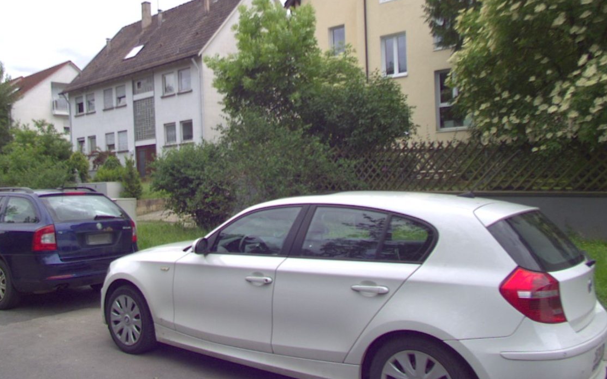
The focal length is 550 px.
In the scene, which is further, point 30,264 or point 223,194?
point 223,194

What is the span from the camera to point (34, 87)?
48.9m

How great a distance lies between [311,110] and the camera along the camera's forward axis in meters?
12.5

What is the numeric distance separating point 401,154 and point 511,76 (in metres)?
3.05

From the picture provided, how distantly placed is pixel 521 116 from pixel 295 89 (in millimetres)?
4634

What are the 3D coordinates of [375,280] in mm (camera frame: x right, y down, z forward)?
(558, 711, 4545)

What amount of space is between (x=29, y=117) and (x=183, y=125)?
20498 millimetres

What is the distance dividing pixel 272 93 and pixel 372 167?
298cm

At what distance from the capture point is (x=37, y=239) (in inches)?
239

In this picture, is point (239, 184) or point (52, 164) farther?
point (52, 164)

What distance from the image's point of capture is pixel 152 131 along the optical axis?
103 feet

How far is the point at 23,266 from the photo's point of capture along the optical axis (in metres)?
5.94

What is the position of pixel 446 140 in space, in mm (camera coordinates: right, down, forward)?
(5226, -1789, 21453)

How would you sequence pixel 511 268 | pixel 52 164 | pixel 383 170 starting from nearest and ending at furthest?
pixel 511 268 < pixel 383 170 < pixel 52 164

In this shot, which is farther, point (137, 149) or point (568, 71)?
point (137, 149)

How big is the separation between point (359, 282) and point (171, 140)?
2758 centimetres

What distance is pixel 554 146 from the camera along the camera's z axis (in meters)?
9.98

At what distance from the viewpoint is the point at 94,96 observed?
34.1m

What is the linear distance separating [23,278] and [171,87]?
2558 centimetres

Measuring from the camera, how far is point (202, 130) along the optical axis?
2871 centimetres

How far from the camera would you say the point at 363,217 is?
12.3 m

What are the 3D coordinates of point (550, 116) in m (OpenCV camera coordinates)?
(4.55, -1.34, 11.11)

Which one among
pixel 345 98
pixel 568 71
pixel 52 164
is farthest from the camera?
pixel 52 164
